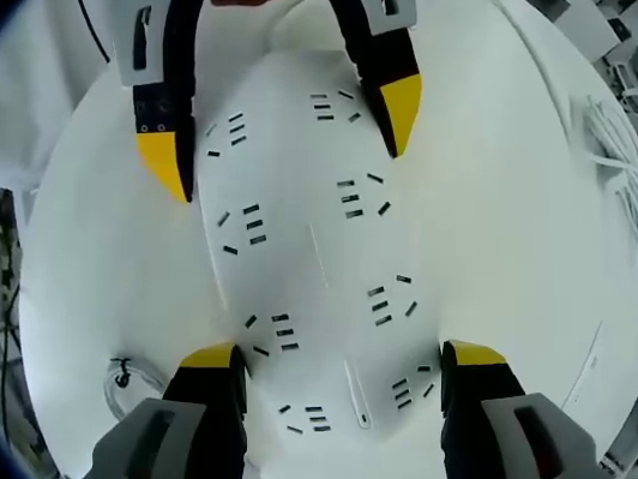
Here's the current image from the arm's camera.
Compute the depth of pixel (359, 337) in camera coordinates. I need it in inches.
3.8 in
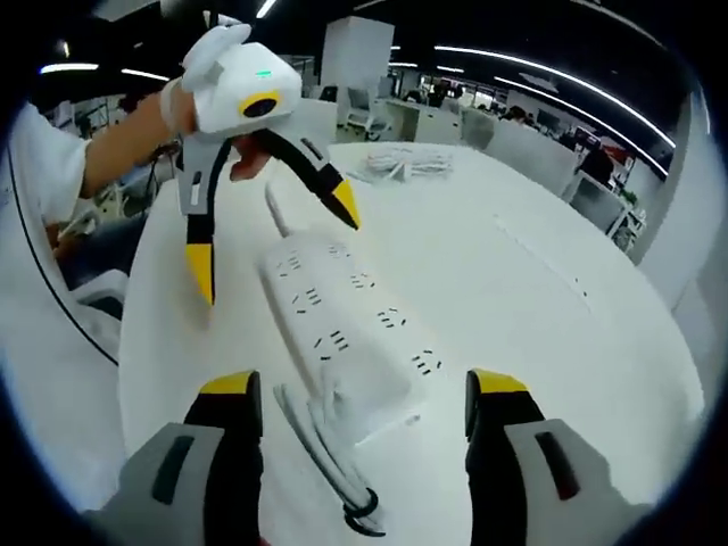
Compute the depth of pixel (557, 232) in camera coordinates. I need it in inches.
16.3 in
